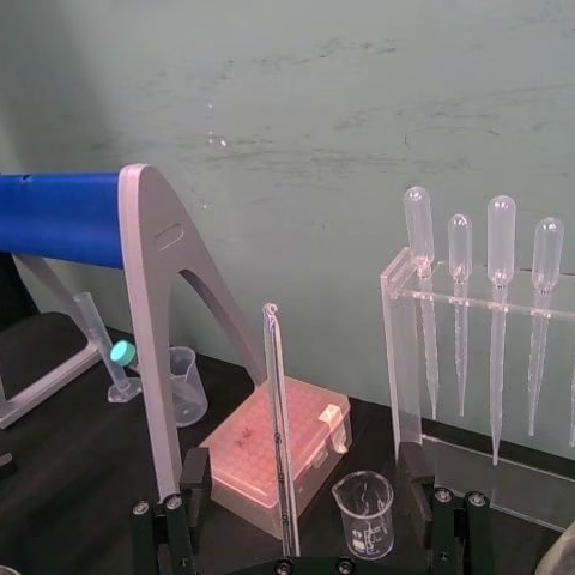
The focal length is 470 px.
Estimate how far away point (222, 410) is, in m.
0.51
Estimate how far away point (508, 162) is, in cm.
52.9
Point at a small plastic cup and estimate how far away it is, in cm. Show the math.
Position in the image: (363, 494)
Edge pixels: (343, 522), (390, 508)
Size in pixels = √((390 - 343)² + (522 - 508)²) = 49 px
Real size ≈ 3.4 cm
Distance = focal length × real size / size in pixels = 470 × 3.4 / 49 = 32.6 cm
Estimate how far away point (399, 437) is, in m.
0.36
